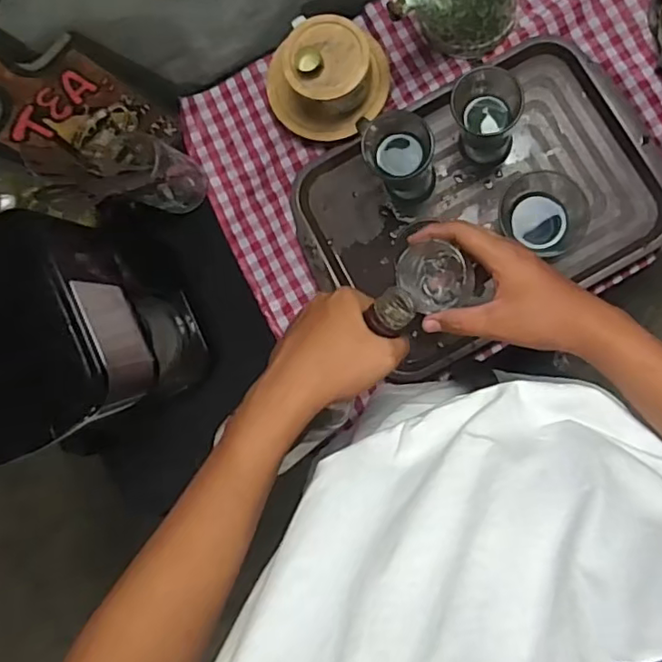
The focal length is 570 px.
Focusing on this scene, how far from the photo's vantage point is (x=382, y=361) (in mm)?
413

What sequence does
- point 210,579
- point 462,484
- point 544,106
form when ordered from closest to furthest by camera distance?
point 462,484 < point 210,579 < point 544,106

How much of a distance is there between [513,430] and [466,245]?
13.6 cm

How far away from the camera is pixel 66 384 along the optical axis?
54.0cm

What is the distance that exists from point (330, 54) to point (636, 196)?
0.406m

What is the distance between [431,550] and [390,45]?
0.636m

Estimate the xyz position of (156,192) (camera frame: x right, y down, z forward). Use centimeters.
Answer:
(-21.6, -18.2, 74.7)

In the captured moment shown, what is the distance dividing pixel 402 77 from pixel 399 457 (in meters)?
0.522

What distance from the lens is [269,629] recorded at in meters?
0.293

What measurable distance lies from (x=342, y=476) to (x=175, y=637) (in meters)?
0.128

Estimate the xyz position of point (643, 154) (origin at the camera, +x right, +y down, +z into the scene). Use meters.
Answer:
(0.382, -0.214, 0.627)

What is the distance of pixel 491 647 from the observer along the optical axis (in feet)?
0.782

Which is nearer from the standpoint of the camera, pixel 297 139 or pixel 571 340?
pixel 571 340

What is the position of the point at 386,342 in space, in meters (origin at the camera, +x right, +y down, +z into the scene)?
(0.043, 0.005, 0.418)

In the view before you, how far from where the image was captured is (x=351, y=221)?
2.389 feet

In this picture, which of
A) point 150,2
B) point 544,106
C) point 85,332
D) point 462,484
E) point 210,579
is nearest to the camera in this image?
point 462,484

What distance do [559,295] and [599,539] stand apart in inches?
6.79

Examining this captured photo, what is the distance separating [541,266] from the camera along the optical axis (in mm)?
400

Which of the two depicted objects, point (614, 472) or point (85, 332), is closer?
point (614, 472)

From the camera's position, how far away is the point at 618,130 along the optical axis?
2.086ft

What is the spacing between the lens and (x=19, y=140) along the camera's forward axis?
64.8 cm

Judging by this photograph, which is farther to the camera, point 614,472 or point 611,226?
point 611,226

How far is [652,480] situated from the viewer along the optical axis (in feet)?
1.149
